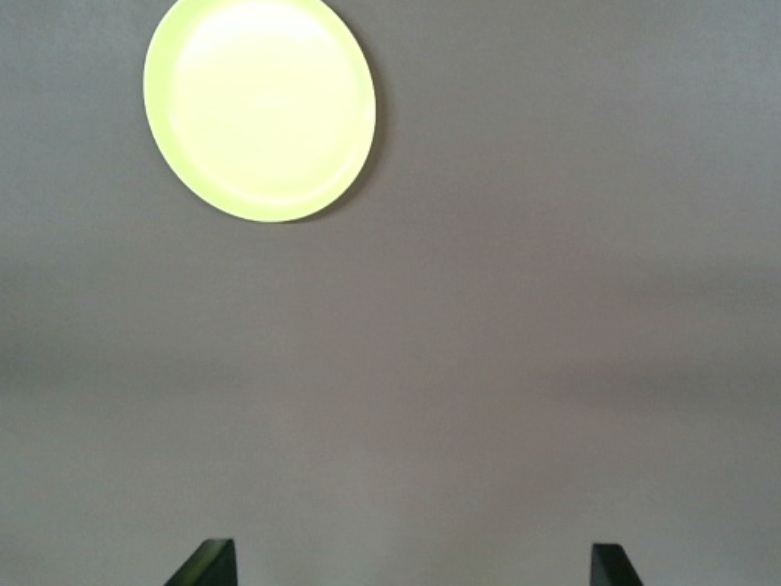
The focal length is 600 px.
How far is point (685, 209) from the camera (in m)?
0.53
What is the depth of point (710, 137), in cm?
50.8
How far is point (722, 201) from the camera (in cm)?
52.6
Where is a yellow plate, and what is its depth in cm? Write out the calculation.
Position in the image: (260, 97)
Edge pixels: (180, 178), (339, 18)
Apparent size = √((339 − 180)² + (178 − 18)²) = 226 px
Real size ≈ 18.7 cm
Distance from the camera = focal length × real size / apparent size = 600 × 18.7 / 226 = 49.6 cm
